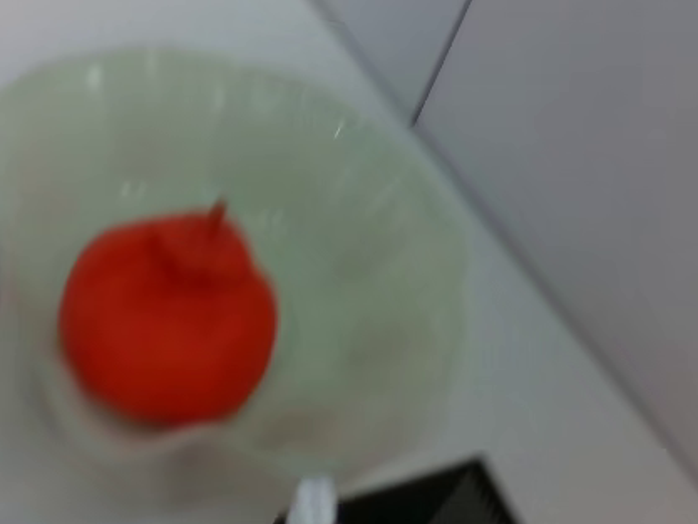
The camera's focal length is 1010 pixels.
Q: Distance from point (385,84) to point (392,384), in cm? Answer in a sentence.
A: Going straight from point (392,384) to point (385,84) covers 23.5 centimetres.
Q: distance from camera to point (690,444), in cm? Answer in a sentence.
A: The range from the camera to point (690,444) is 47.6 centimetres.
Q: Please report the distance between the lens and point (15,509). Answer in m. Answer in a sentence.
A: Point (15,509) sits 0.364 metres from the camera.
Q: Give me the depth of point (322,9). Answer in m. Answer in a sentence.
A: Point (322,9) sits 0.633 metres from the camera.
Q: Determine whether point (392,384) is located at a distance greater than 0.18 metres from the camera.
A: Yes
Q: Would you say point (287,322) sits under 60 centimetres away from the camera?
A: Yes
